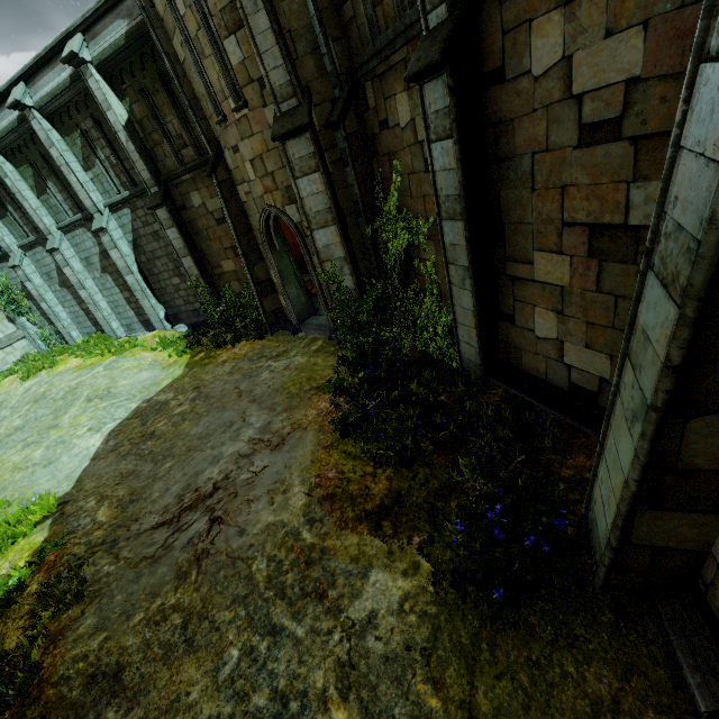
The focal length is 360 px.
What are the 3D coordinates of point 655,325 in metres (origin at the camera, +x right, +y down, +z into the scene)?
(2.04, -0.24, 2.48)

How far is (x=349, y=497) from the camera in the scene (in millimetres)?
5738

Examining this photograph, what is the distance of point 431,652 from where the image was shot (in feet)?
12.4

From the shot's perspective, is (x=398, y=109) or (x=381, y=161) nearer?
(x=398, y=109)

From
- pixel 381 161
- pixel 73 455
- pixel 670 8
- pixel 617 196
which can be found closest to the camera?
pixel 670 8

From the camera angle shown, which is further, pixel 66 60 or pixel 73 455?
pixel 66 60

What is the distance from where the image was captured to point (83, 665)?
4539mm

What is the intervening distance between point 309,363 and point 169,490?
15.0 ft

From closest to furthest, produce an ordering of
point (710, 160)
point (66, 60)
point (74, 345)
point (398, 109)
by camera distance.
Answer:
point (710, 160), point (398, 109), point (66, 60), point (74, 345)

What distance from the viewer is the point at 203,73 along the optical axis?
8.72 meters

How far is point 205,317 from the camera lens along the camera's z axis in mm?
16312

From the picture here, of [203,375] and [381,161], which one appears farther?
[203,375]

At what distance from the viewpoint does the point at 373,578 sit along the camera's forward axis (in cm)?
457

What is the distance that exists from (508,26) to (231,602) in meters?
8.14

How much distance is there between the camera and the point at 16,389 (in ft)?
56.0

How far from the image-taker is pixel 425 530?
4.86 metres

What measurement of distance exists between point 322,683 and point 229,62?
1129 centimetres

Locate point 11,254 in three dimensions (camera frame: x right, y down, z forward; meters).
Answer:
(-17.58, -5.31, 18.17)

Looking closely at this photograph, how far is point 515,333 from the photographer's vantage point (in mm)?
6328

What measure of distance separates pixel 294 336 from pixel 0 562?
8.51 metres

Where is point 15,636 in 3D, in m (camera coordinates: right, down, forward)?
(-4.91, 3.95, 5.13)

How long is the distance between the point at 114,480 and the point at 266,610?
571 cm

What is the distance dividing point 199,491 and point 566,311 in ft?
23.6
